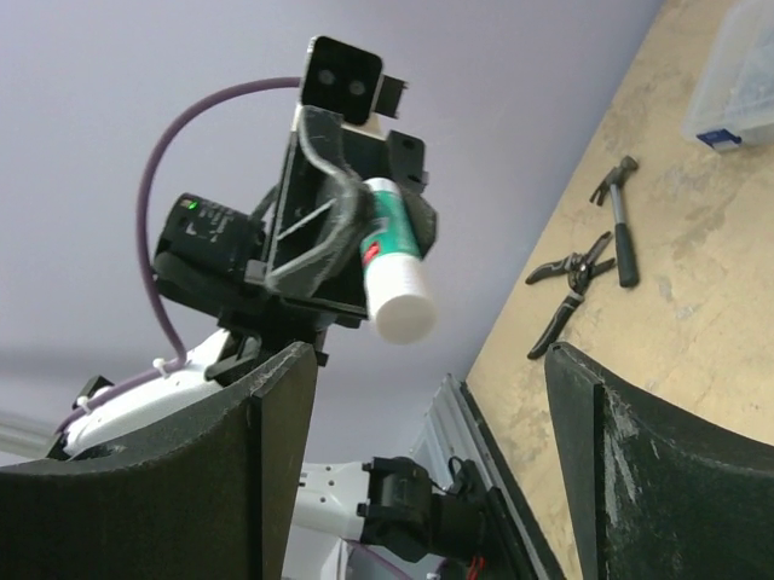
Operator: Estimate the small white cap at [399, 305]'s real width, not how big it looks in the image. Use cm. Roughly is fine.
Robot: 2 cm
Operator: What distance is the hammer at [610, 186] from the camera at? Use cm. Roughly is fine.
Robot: 60 cm
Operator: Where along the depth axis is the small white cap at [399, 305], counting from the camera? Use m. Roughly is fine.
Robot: 0.16 m
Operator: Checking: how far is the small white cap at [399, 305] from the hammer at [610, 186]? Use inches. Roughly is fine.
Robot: 20 in
